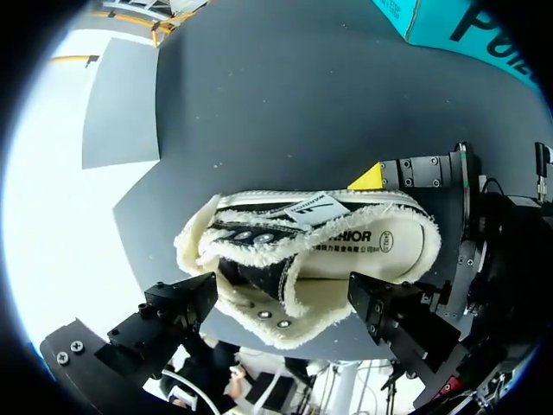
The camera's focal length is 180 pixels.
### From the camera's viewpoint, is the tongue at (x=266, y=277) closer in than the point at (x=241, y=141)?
Yep

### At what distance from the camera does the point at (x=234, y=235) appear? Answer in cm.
Roughly 11.2 cm from the viewpoint.

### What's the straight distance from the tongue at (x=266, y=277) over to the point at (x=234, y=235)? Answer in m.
Around 0.040 m.

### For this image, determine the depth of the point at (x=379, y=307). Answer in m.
About 0.065 m.

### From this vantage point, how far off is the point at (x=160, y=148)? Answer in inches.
The camera is 9.4 in from the point at (x=160, y=148).

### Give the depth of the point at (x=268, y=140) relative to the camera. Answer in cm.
That's 17.5 cm.

